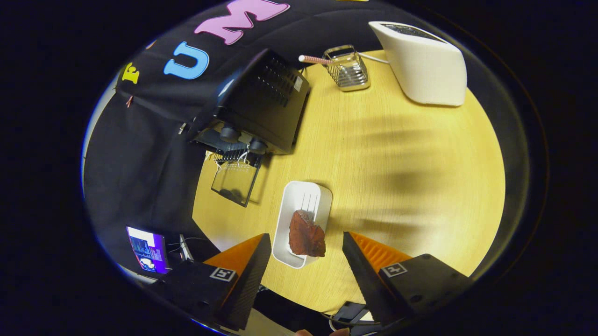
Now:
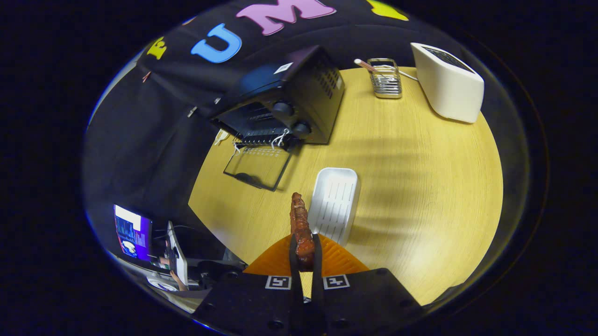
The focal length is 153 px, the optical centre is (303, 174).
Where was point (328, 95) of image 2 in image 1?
[281, 104]
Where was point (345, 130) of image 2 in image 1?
[309, 135]
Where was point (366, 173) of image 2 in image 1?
[329, 182]
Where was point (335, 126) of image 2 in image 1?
[299, 132]
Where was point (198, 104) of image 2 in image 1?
[186, 120]
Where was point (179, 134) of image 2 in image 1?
[174, 152]
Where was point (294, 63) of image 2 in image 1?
[232, 82]
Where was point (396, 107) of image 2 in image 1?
[364, 99]
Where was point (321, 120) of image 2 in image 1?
[274, 134]
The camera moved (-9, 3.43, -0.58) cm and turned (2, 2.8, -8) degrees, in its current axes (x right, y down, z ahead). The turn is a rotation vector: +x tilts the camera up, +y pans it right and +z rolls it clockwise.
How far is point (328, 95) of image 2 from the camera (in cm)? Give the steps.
Match in image 1: (281, 104)
Lens distortion: too large to triangulate
Estimated depth ≈ 29.7 cm
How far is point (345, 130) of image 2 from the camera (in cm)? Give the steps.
Match in image 1: (309, 135)
Lens distortion: too large to triangulate
Estimated depth ≈ 33.6 cm
